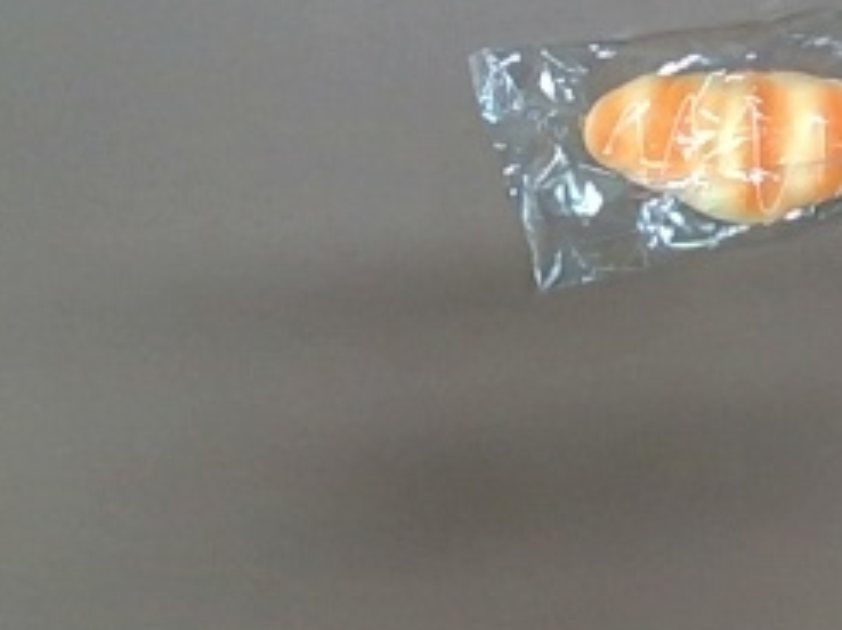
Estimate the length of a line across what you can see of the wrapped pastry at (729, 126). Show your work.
True span: about 8.9 cm
Endpoints: (715, 31), (746, 241)
Span in the image = sqrt((746 - 715)^2 + (241 - 31)^2) = 212 px
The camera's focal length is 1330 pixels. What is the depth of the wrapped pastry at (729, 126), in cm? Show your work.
Depth = focal length * true span / span in the image = 1330 * 8.9 / 212 = 55.8 cm
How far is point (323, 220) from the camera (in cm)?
56.5
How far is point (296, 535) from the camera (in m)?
0.597
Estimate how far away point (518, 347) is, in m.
0.579
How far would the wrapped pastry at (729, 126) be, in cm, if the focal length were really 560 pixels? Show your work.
Depth = focal length * true span / span in the image = 560 * 8.9 / 212 = 23.5 cm
